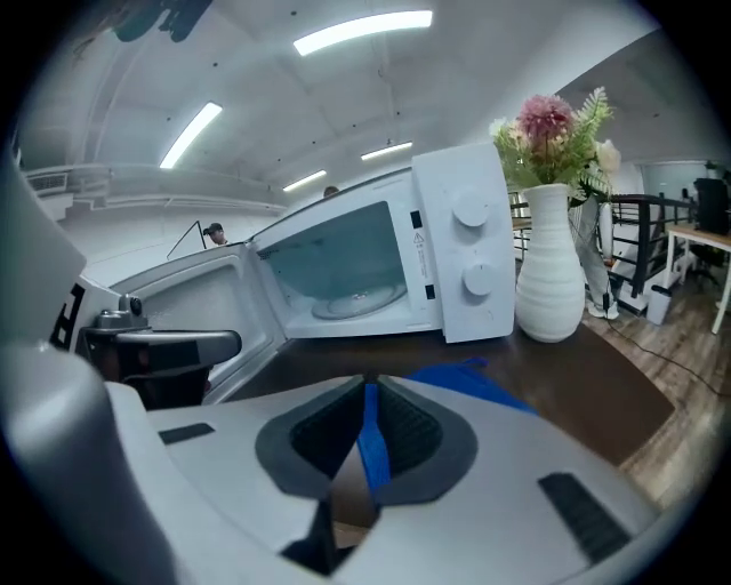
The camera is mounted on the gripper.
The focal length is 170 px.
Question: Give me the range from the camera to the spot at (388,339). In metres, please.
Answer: approx. 0.302 m

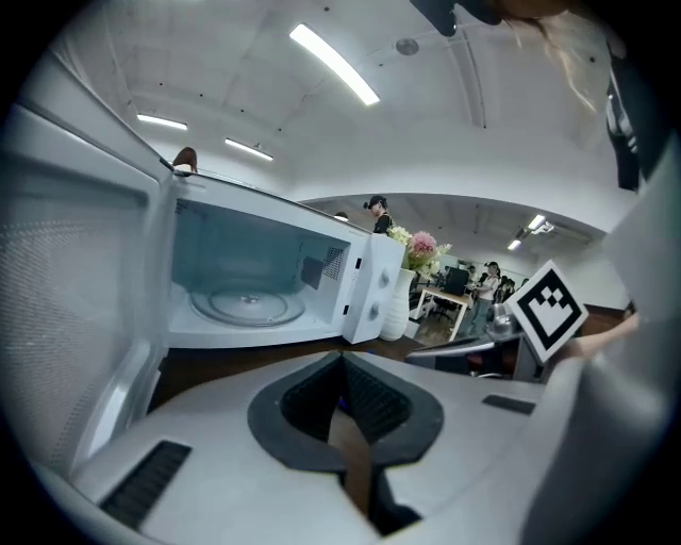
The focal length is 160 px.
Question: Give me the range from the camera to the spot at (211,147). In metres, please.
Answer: approx. 2.820 m

